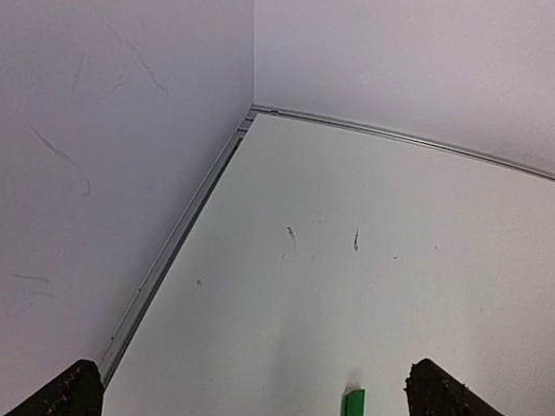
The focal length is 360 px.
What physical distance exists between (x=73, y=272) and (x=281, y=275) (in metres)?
0.171

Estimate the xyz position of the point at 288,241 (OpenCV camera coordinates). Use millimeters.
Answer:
(10, 32, 337)

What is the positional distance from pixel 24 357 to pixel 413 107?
1.706ft

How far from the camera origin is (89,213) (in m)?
0.214

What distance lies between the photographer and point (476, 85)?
1.392 feet

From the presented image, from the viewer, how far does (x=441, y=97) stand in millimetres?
453

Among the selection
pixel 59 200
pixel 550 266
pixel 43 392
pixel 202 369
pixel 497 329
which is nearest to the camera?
pixel 43 392

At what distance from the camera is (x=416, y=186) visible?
1.308 feet

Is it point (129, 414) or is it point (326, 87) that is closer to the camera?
point (129, 414)

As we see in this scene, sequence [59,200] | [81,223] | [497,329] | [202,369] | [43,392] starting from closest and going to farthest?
[43,392]
[59,200]
[81,223]
[202,369]
[497,329]

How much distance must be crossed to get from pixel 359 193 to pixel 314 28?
0.233 meters

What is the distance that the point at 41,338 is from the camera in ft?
0.590

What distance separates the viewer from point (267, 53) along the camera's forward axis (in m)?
0.481

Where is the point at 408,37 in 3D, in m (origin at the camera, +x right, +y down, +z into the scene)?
(0.172, -0.219, 0.412)

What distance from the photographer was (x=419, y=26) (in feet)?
1.303

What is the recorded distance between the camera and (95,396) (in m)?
0.088

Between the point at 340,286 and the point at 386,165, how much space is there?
0.613 ft

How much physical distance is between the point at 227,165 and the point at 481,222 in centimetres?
29.8

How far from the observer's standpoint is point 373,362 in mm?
253

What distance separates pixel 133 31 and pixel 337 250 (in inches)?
9.89

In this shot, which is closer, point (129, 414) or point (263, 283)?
point (129, 414)

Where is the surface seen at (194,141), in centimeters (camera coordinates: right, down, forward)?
(-8.3, -6.7, 34.9)

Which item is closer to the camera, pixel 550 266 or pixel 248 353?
pixel 248 353
